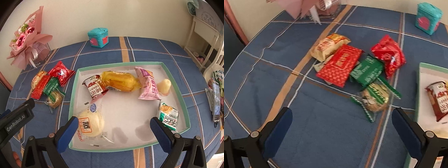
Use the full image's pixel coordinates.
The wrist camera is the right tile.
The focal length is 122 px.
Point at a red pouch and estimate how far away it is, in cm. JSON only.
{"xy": [389, 55], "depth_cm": 23.7}
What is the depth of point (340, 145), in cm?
19.0
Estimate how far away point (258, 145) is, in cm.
5.3
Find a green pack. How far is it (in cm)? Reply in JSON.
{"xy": [367, 71], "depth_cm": 24.4}
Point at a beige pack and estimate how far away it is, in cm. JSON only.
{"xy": [328, 46], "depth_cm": 29.0}
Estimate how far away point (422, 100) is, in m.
0.208
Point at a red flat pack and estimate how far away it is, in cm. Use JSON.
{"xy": [340, 64], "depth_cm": 26.1}
